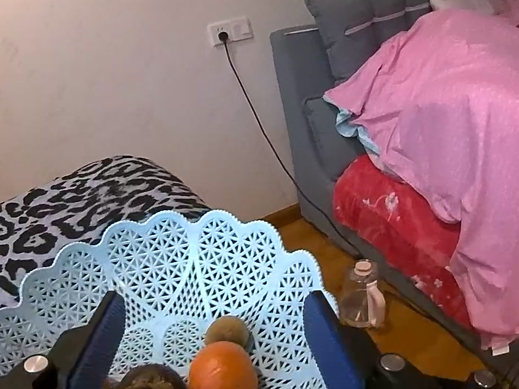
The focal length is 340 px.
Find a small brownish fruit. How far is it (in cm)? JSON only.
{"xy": [227, 330], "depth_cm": 18.9}
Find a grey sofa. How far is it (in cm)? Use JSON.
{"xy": [301, 83], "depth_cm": 122.4}
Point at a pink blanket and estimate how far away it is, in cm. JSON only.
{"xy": [487, 127], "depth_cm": 55.6}
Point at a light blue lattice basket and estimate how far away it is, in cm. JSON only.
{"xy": [160, 258], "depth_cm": 25.7}
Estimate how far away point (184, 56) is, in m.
1.17
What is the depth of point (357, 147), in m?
1.13
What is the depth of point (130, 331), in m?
0.23
